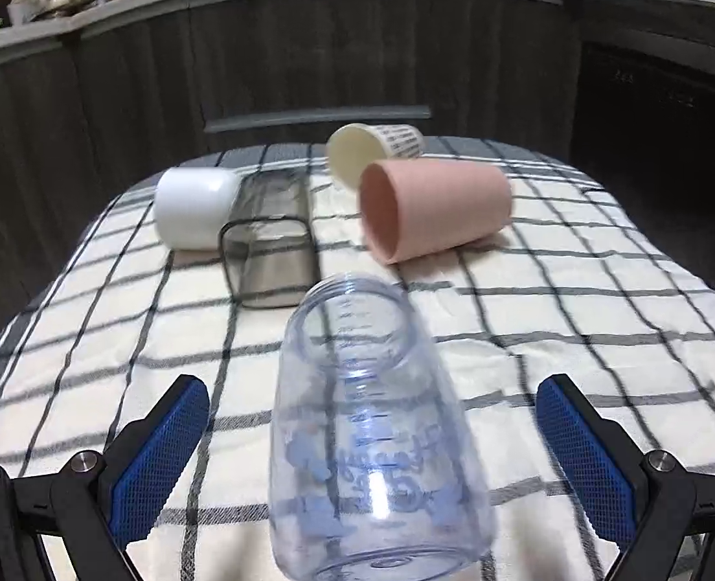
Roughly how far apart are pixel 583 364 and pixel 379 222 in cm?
18.0

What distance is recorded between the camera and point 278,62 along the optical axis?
0.843 metres

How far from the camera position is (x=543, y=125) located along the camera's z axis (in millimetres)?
943

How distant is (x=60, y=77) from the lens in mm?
723

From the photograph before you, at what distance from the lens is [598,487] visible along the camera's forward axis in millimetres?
69

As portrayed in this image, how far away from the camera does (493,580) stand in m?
0.117

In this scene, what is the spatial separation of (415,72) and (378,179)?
2.475 ft

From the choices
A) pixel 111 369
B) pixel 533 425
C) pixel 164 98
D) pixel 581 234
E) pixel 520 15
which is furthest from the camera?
pixel 164 98

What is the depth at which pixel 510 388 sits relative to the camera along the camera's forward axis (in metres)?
0.194

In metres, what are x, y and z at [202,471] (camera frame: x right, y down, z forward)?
(-0.072, 0.084, 0.161)

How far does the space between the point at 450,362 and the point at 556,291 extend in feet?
0.351

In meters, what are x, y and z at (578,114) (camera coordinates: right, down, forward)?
(0.584, -0.458, 0.861)

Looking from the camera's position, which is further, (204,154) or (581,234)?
(204,154)

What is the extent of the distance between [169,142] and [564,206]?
0.991m

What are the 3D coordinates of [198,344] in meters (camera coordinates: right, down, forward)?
(-0.098, 0.034, 0.230)

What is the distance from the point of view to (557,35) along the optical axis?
0.781 m

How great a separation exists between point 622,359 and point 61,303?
1.346 feet

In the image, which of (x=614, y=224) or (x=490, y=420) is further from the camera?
(x=614, y=224)

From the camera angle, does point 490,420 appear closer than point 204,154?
Yes

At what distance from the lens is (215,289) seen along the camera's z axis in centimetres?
27.5

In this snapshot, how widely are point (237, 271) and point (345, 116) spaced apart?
77.1 cm

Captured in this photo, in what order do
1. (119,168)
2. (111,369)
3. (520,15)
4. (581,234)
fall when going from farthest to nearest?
(119,168), (520,15), (581,234), (111,369)

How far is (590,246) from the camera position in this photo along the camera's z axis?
11.79 inches
